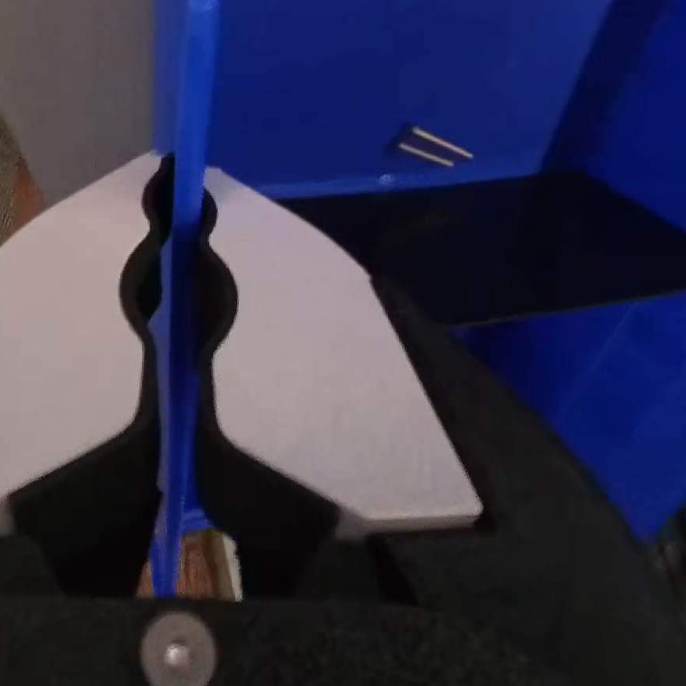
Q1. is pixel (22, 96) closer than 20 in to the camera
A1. Yep

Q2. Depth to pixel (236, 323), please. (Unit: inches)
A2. 3.4

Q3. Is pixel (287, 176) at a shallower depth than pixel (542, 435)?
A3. Nope

